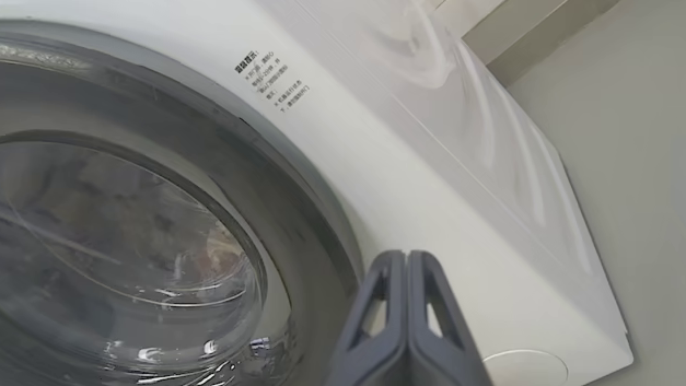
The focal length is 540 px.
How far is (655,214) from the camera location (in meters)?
0.633

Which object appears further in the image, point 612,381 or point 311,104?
point 612,381

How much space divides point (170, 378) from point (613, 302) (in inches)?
18.64

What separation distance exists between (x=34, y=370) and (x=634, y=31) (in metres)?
1.016

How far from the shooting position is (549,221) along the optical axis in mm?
532

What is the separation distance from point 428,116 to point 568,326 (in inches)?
9.46

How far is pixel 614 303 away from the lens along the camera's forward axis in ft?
1.812

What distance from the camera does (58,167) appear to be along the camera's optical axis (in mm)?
464

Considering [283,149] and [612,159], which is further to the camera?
[612,159]

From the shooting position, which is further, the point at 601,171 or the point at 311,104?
the point at 601,171

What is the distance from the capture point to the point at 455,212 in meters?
0.425

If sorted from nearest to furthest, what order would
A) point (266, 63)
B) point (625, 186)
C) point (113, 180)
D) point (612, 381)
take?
point (266, 63) < point (113, 180) < point (612, 381) < point (625, 186)

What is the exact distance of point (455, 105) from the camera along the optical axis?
48.8 cm

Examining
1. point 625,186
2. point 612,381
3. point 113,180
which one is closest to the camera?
point 113,180

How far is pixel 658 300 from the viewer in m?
0.562

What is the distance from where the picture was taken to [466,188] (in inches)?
16.63

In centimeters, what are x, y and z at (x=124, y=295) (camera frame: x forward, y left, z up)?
(56.8, 22.0, -10.4)

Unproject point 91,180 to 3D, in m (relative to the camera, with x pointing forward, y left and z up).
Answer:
(0.471, 0.210, 0.011)

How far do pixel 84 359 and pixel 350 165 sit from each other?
0.391m

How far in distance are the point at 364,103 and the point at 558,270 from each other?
24.7cm

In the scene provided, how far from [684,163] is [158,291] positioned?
0.639m

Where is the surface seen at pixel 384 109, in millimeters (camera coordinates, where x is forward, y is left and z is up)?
(385, -31, 60)

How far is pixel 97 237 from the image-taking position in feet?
1.710
